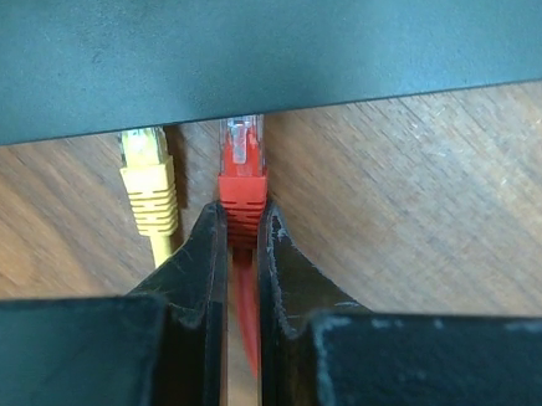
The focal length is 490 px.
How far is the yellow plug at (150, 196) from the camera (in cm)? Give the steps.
Physical size: about 1.3 cm
Endpoints: (130, 199), (176, 194)
Apparent size = sqrt((176 - 130)^2 + (199 - 194)^2) = 46 px
Distance from the camera = focal length * physical size / apparent size = 490 * 1.3 / 46 = 13.8 cm
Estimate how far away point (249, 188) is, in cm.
13.1
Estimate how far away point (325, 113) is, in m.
0.143
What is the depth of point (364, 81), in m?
0.110
